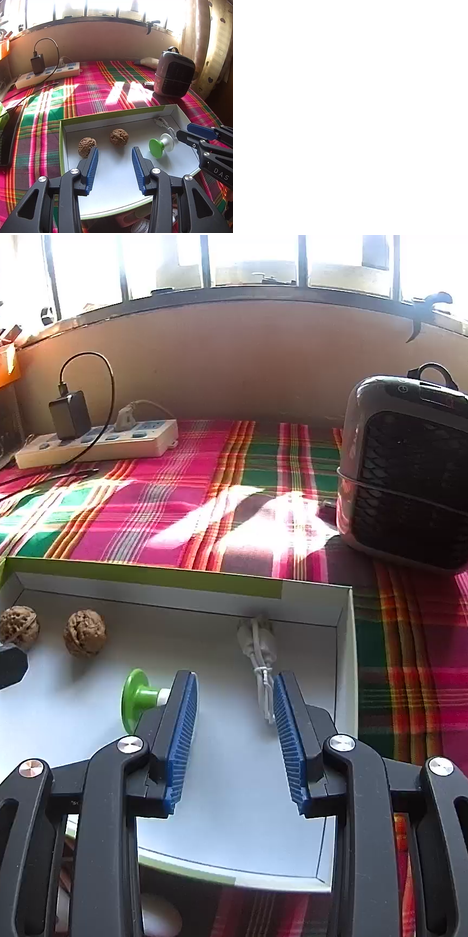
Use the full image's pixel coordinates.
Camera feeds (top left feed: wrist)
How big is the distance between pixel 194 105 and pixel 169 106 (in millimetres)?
180

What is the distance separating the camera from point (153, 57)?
528mm

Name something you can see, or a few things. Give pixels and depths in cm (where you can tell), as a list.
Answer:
- coiled white cable (164,125)
- white power strip (48,73): 29.7 cm
- grey fan heater (173,73): 24.2 cm
- shallow white box (115,179): 14.1 cm

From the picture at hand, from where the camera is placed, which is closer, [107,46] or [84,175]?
[84,175]

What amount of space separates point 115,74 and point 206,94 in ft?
2.719

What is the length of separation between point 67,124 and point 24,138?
0.352ft

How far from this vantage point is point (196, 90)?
29.29 inches

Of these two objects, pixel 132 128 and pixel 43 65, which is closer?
pixel 132 128

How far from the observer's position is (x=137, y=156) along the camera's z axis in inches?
3.88

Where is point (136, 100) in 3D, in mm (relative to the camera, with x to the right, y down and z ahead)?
(51, -39, 272)

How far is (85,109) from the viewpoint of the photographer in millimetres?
231

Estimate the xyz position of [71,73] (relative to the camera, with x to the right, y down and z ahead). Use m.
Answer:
(-0.148, -0.145, 0.322)

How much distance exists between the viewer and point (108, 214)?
8.1cm

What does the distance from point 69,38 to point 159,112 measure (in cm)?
46.2

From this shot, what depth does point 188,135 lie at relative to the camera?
0.131 m

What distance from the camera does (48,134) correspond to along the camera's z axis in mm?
178

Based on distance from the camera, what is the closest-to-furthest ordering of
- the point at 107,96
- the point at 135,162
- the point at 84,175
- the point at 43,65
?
the point at 84,175, the point at 135,162, the point at 107,96, the point at 43,65

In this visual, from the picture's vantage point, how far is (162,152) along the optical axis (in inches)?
6.00
